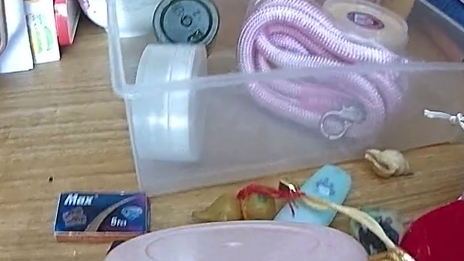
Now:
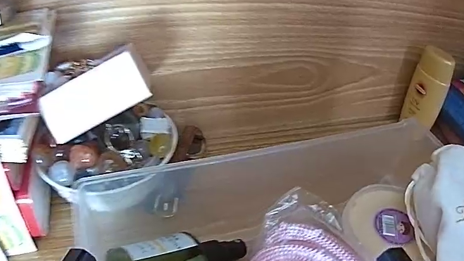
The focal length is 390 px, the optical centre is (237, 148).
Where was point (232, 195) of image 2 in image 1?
[231, 10]
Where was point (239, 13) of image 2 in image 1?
out of view
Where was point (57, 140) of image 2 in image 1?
out of view
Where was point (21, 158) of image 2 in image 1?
out of view
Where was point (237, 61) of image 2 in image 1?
out of view
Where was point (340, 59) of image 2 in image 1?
out of view
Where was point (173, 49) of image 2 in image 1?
out of view
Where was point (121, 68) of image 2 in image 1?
out of view
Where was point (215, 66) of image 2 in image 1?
out of view
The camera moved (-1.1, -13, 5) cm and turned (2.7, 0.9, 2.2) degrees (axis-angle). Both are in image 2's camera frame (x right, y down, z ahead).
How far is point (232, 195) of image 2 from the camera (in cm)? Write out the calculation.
In image 1: (231, 10)
Lens distortion: too large to triangulate
Estimated depth ≈ 26.2 cm
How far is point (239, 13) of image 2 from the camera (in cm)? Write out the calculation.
In image 1: out of view, so can't triangulate
Estimated depth ≈ 30.4 cm
